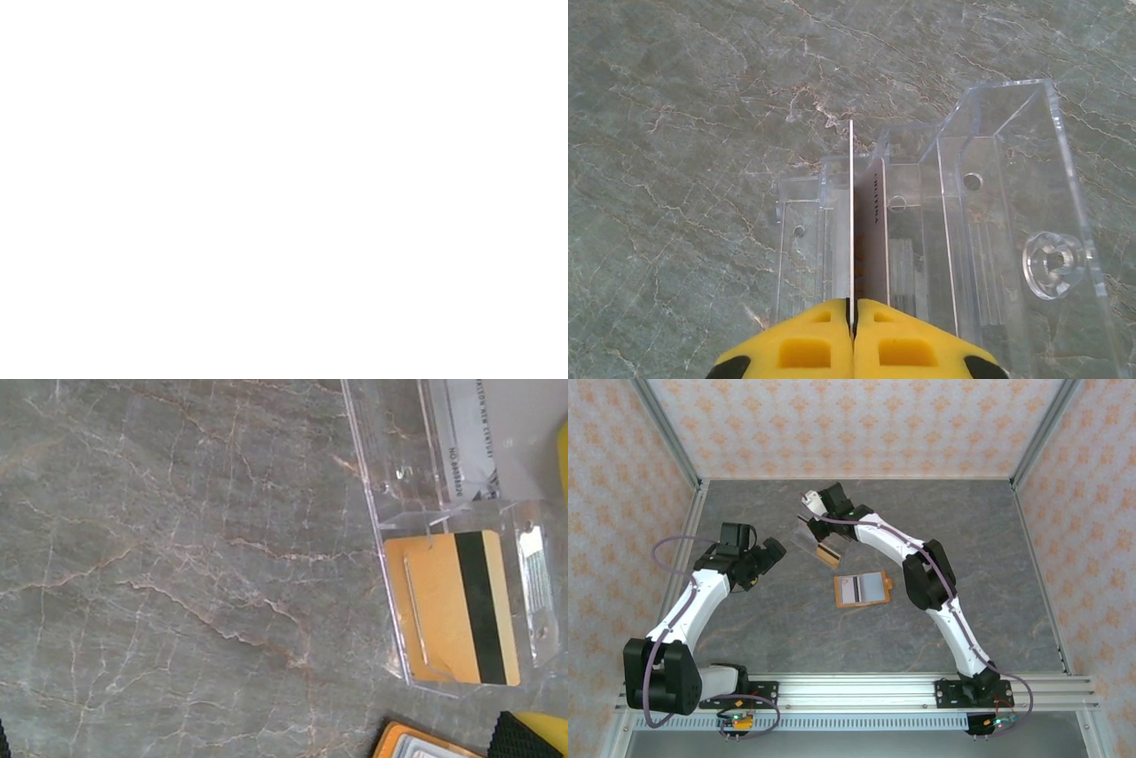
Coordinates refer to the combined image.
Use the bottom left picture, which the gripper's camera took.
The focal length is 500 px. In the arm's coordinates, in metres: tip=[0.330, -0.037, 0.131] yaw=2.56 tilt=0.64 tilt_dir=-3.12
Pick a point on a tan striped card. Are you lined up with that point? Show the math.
Tan striped card: at (458, 607)
Where the gripper would land if lowered straight down: (92, 613)
Error right in the image ≈ 0.175 m
Error up in the image ≈ -0.013 m
Image right, in the arm's axes = (cos(yaw), sin(yaw)) = (cos(2.56), sin(2.56)) = (-0.836, 0.549)
Image up, in the arm's axes = (-sin(yaw), cos(yaw)) = (-0.549, -0.836)
Move = error right × image right + error up × image up = 0.175 × (-0.836, 0.549) + (-0.013) × (-0.549, -0.836) = (-0.139, 0.107) m
Target = tip + move = (0.330, -0.037) + (-0.139, 0.107) = (0.191, 0.070) m
Distance to move = √((-0.139)² + 0.107²) = 0.175 m
Lined up (within 0.02 m)? 0.175 ≥ 0.02, so no
